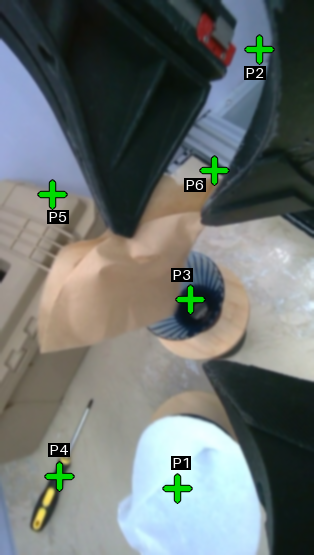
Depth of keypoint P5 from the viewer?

Approx. 419 millimetres

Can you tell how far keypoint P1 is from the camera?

Approx. 248 millimetres

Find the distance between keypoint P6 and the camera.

Approx. 596 millimetres

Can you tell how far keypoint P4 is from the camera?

Approx. 457 millimetres

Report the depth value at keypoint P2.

Approx. 615 millimetres

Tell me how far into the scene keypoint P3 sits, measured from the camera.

Approx. 350 millimetres

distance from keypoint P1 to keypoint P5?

Approx. 395 millimetres

